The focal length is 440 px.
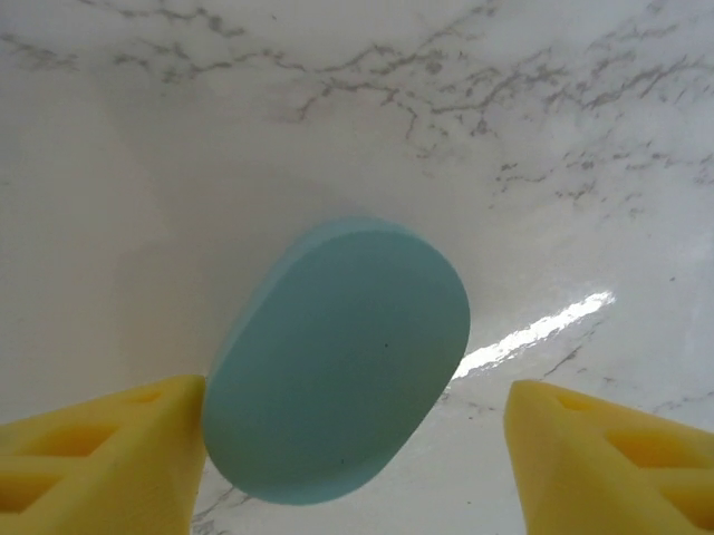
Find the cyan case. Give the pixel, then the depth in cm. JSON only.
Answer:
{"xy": [335, 362], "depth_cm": 8.0}

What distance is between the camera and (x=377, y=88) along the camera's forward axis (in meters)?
0.09

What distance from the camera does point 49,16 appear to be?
0.08 m

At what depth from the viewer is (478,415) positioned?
0.393 ft

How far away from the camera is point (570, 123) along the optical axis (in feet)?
0.34

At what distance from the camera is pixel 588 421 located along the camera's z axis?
71 mm

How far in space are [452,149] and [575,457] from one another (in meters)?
0.07

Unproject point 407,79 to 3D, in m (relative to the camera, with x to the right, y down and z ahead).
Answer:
(0.012, -0.040, 0.094)

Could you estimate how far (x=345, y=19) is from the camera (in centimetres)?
8.8

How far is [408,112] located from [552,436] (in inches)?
2.73

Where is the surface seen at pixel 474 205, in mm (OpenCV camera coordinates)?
(29, -15, 104)

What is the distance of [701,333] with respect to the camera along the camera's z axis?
127mm

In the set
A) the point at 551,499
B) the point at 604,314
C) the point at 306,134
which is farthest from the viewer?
the point at 604,314

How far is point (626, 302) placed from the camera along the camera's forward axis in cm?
11.9

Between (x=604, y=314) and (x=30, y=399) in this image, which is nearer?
(x=30, y=399)

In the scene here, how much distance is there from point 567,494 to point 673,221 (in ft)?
0.28

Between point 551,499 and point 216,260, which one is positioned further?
point 216,260

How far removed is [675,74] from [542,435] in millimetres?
93
